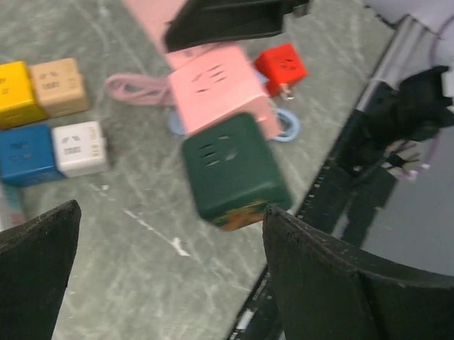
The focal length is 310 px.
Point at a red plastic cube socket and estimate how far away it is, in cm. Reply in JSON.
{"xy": [279, 64], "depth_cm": 46.2}
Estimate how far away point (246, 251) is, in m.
0.45
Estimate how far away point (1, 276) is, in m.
0.09
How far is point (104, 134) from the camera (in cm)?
44.4
